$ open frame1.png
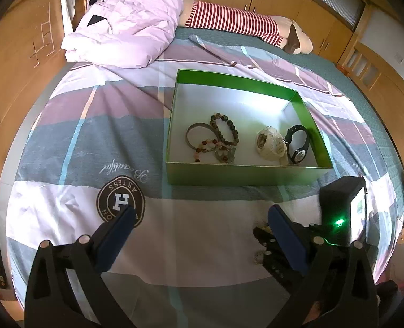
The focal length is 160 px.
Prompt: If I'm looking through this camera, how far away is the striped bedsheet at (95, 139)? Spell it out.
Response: twenty-six centimetres

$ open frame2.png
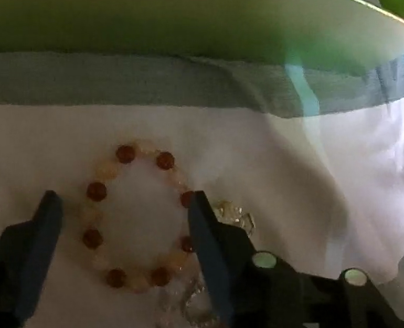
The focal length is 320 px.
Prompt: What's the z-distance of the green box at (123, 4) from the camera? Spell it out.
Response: nine centimetres

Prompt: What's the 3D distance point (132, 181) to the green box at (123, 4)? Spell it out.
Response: seven centimetres

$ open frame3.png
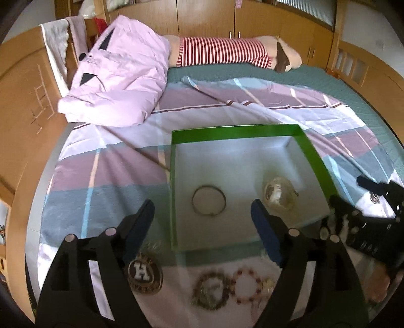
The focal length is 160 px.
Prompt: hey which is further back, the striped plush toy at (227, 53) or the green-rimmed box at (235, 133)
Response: the striped plush toy

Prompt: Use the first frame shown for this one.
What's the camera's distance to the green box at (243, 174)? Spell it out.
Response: twenty-one centimetres

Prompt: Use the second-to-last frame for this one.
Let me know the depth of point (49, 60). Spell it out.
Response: twelve centimetres

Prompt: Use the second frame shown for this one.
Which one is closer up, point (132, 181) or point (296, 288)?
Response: point (296, 288)

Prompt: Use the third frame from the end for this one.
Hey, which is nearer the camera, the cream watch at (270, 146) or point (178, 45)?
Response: the cream watch at (270, 146)

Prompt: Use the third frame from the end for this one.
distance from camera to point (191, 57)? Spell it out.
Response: forty-five centimetres

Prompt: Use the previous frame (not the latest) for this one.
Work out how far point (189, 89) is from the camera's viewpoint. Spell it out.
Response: fifteen centimetres

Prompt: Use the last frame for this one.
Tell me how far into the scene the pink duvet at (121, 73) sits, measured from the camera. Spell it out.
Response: thirty-seven centimetres

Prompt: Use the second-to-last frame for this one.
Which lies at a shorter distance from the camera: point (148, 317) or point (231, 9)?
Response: point (231, 9)

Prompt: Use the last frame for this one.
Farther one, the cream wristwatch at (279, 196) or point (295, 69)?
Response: point (295, 69)

